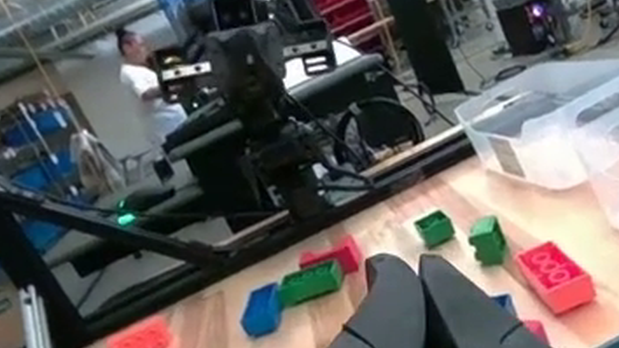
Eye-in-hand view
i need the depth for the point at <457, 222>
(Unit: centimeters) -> 59.4 centimetres.
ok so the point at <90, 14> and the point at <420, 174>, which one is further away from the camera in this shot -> The point at <90, 14>.
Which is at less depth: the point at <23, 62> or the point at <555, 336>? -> The point at <555, 336>.
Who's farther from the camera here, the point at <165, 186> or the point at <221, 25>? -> The point at <165, 186>.
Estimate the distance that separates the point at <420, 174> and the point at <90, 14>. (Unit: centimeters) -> 490.7 centimetres.
